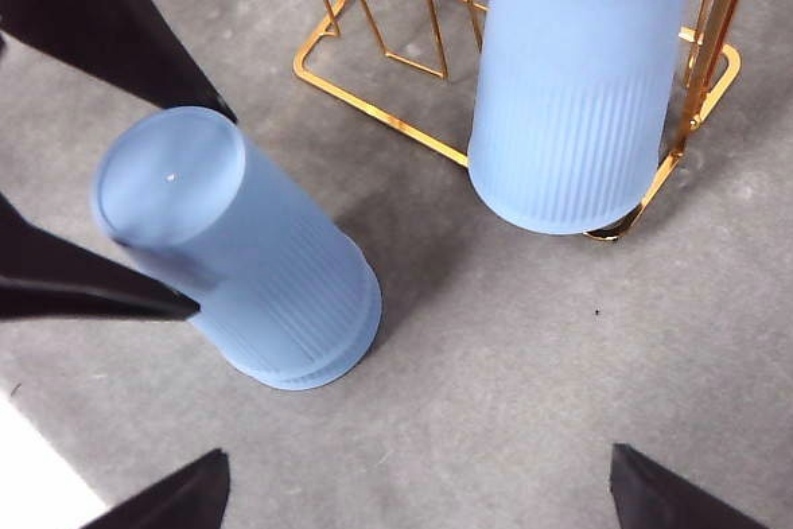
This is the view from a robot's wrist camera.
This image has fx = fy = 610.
How much lateral travel brings the tool tip in line with the white strip? Answer in a sentence.
The side offset from the fingertips to the white strip works out to 19.8 centimetres to the left.
To aim straight at the white strip, how far up or down in the gripper's own frame should the gripper travel? Answer in a sentence.
In the eye-in-hand camera, the up/down gap between the gripper's aim and the white strip is 12.5 centimetres down.
What forward distance along the approach axis separates the fingertips from the white strip? Answer in a sentence.
In the pointing direction, the distance still to close between the jaws and the white strip is 15.4 centimetres.
